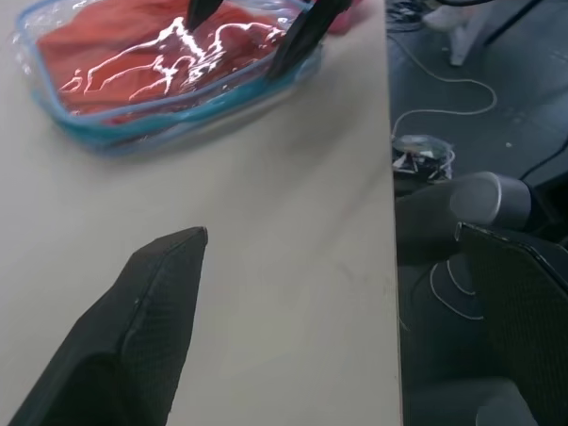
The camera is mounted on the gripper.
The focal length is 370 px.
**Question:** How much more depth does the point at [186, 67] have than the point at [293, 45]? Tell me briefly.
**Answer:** Something like 4.9cm.

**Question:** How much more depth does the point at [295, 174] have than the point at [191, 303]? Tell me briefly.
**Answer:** Something like 21.1cm.

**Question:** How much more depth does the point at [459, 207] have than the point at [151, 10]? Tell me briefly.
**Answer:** Something like 7.5cm.

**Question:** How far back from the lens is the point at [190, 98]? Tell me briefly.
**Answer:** Roughly 29.5cm from the viewpoint.

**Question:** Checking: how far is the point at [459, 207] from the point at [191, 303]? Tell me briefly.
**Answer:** Roughly 39.6cm.

